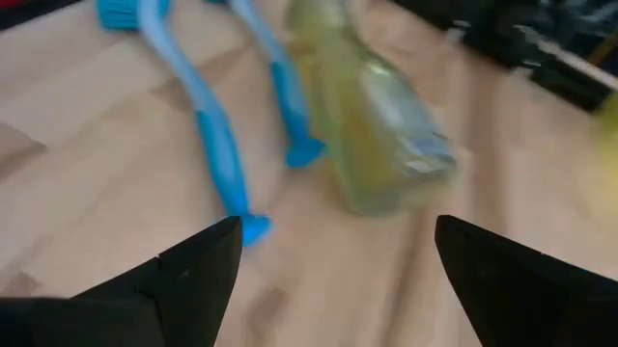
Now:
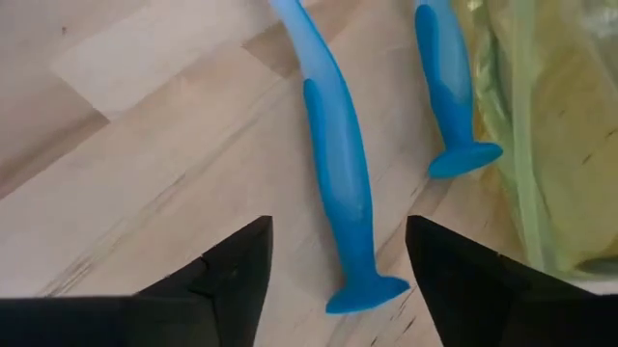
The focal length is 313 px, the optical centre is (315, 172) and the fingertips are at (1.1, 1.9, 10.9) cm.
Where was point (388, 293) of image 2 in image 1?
[258, 225]
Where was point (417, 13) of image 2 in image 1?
[272, 67]
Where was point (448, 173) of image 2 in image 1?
[297, 163]
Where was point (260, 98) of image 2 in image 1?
[164, 127]
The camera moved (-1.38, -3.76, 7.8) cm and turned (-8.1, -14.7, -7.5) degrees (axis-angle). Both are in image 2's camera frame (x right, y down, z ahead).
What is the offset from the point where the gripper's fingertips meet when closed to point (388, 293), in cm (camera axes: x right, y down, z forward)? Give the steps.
Same point in image 1: (258, 225)
Lens distortion: small
With the camera's turn undone = (258, 225) rotated by (8.1, 14.7, 7.5) degrees = (336, 177)
Disparity in y = 177 - 293 = -116 px
Pixels from centre = 177 - 172 = 5 px
Depth = (focal length × move down - pixels from centre × move ahead) / disparity = (313 × (-3.76) - 5 × 7.8) / (-116) = (-1176.88 - 39) / (-116) = -1215.88 / (-116) = 10.5 cm
Right of the camera = (x - centre x) × depth / focal length = (388 - 315) × 10.5 / 313 = 2.4 cm
Down from the camera = (y - centre y) × depth / focal length = (293 - 172) × 10.5 / 313 = 4.1 cm
From the fingertips = (right, down, depth) - fingertips = (2.4, 4.1, 10.5) - (1.1, 1.9, 10.9) = (1.3, 2.2, -0.4) cm
Would the fingertips close on that exact spot? no
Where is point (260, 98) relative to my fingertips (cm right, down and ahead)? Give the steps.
Same point in image 1: (164, 127)
Lens distortion: small, but the shift is too small to rely on once the turn is undone
Depth ≈ 14.8 cm
Right of the camera = (x - centre x) × depth / focal length = (260 - 315) × 14.8 / 313 = -2.6 cm
Down from the camera = (y - centre y) × depth / focal length = (98 - 172) × 14.8 / 313 = -3.5 cm
From the fingertips = (right, down, depth) - fingertips = (-2.6, -3.5, 14.8) - (1.1, 1.9, 10.9) = (-3.7, -5.4, 3.9) cm
Would the fingertips close on that exact spot? no
